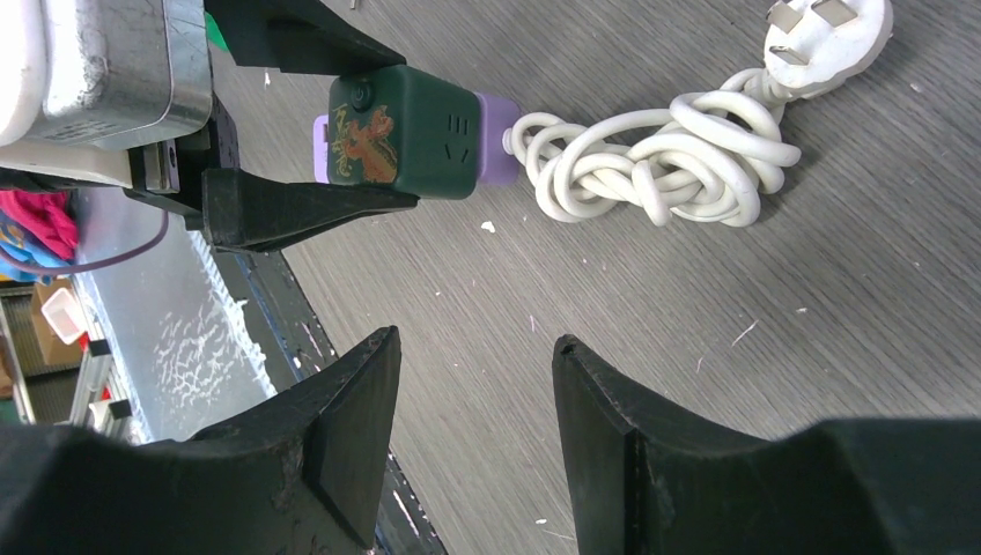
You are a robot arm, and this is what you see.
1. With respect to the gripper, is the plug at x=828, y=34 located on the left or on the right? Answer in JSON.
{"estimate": "right"}
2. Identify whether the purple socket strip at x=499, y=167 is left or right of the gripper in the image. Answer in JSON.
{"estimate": "right"}
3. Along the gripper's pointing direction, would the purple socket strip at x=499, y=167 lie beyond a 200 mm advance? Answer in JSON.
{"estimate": false}
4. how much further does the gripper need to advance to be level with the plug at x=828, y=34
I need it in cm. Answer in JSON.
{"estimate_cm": 7.9}
